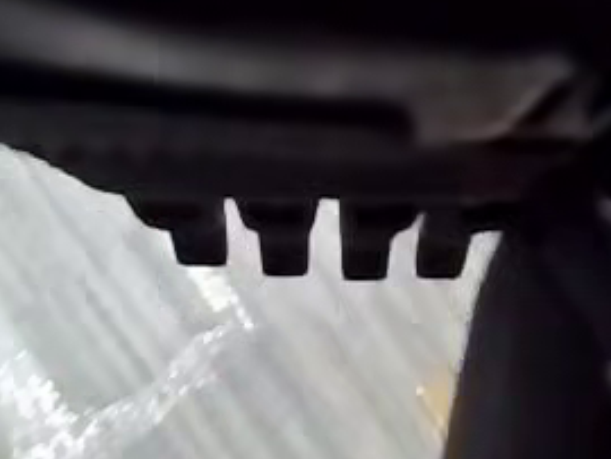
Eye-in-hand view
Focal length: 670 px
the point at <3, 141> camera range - 7cm
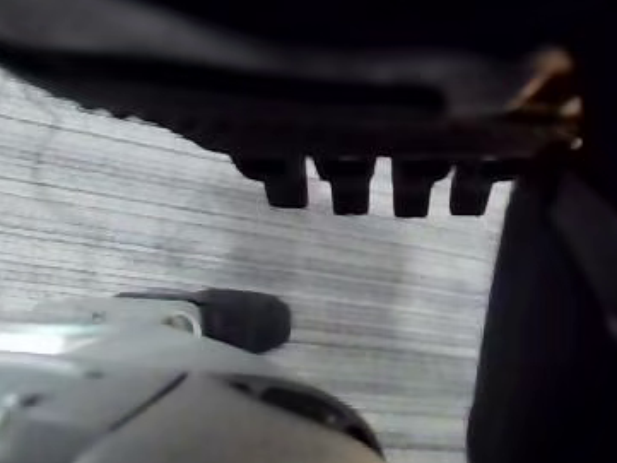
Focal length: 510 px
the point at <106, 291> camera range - 53cm
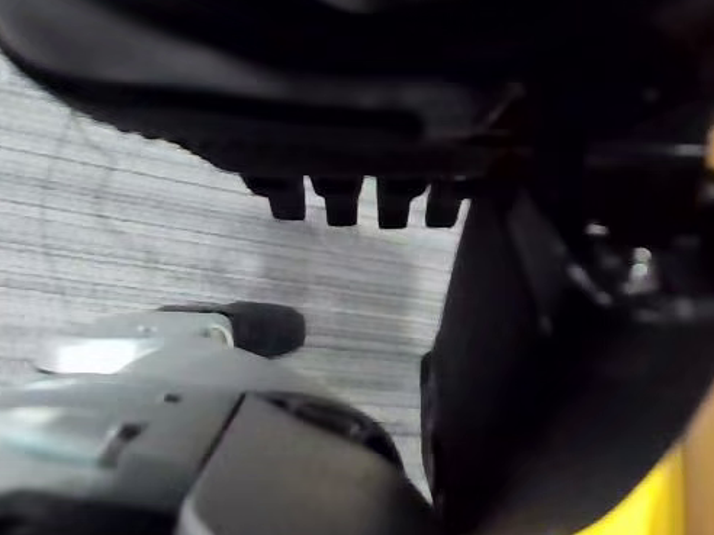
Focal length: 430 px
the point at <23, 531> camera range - 6cm
